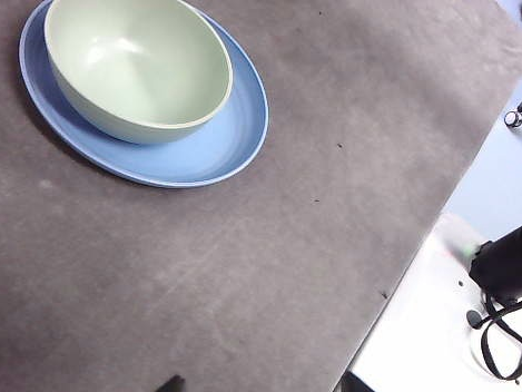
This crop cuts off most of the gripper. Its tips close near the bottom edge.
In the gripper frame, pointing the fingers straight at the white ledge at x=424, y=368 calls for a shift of 0.139 meters to the right and 0.169 meters down.
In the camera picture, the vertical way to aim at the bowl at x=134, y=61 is up.
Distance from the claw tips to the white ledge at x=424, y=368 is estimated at 0.358 meters.
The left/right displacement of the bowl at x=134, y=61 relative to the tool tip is 0.114 meters to the left.
